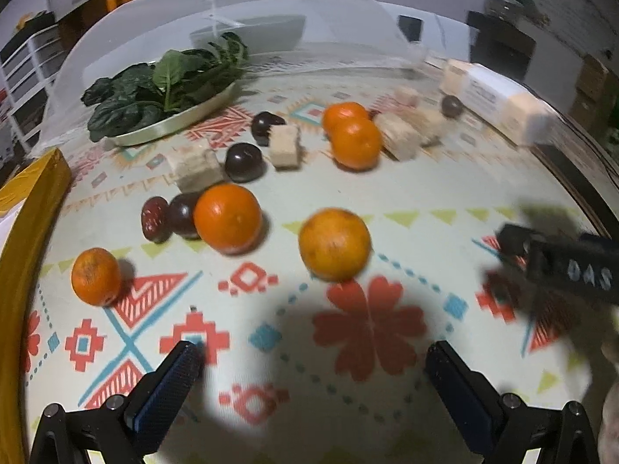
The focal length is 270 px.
Not the length, the width: how wide is the orange @ (334, 238)? Give it in m. Roughly is fine. -> 0.03
How far is the orange @ (334, 238) to the dark round fruit @ (244, 165)? Give it in m. Roughly is fine. -> 0.09
I'd like the distance from the camera to the dark round fruit @ (244, 165). Give it in m. Roughly is fine. -> 0.16
